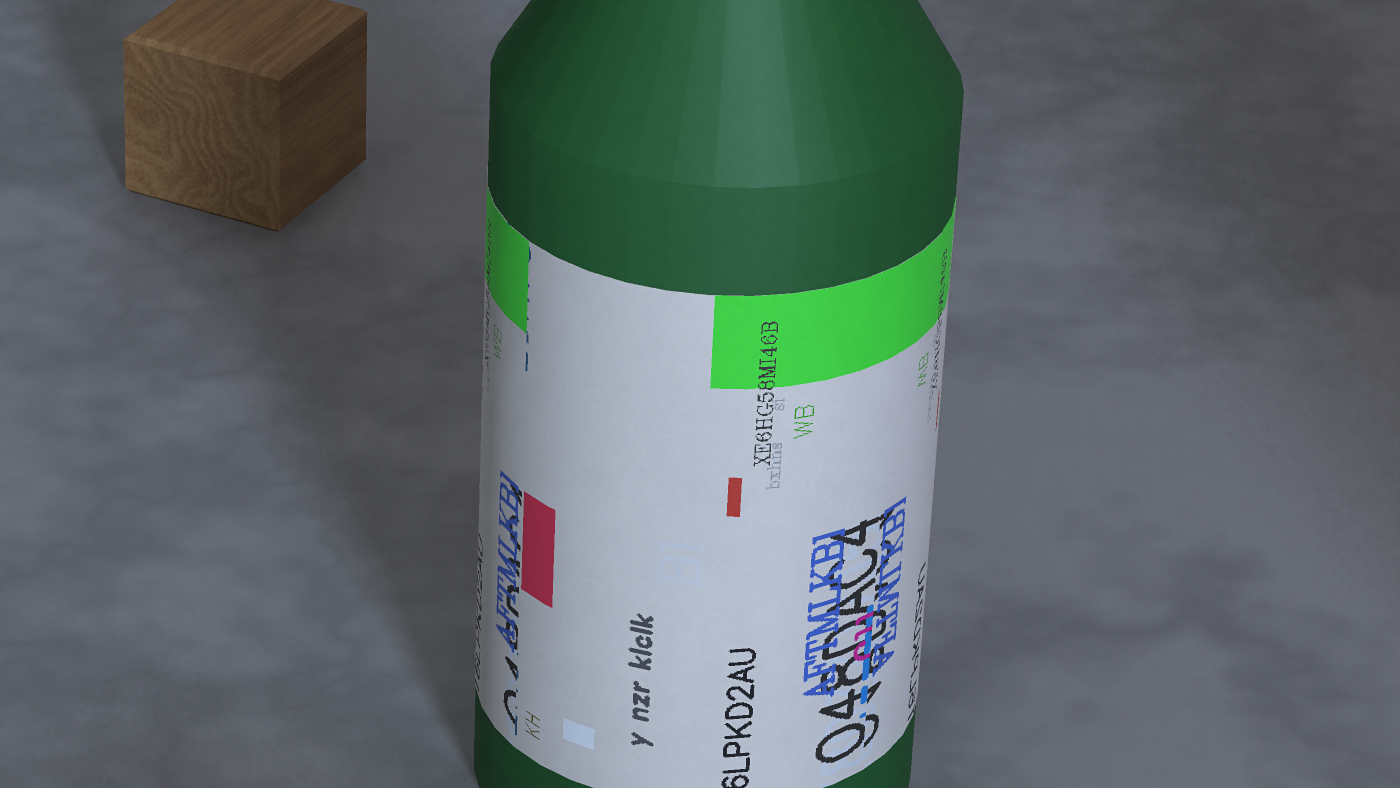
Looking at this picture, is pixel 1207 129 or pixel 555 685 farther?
pixel 1207 129

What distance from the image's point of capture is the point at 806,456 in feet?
2.21

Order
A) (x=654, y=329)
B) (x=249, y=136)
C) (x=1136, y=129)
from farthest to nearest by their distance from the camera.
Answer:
(x=1136, y=129) → (x=249, y=136) → (x=654, y=329)

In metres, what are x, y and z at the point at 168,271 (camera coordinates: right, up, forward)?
(-0.093, 0.021, 0.861)

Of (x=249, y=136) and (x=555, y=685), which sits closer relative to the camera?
(x=555, y=685)

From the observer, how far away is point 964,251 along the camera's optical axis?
0.88 m

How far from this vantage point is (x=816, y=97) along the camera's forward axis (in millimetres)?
654

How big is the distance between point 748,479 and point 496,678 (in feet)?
0.20

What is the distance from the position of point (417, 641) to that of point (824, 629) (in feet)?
0.31

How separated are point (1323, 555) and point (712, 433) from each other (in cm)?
16.1

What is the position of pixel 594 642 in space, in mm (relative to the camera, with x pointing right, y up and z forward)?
(-15, -35, 692)

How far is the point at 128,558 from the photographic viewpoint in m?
0.78

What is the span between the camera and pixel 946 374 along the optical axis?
0.84 m

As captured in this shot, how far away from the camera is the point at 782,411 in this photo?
0.67 metres

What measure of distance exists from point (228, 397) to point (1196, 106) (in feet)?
0.70

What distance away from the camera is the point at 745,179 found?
0.65m

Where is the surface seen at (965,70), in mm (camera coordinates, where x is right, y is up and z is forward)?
(51, 62, 943)

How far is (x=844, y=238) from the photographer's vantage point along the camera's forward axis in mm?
660

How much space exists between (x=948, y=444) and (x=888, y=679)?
119mm

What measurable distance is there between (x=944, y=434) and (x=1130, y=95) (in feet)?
0.45

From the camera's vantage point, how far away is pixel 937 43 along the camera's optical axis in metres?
0.68

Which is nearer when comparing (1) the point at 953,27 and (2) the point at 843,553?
(2) the point at 843,553

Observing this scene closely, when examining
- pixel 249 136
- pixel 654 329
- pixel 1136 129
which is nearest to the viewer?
pixel 654 329
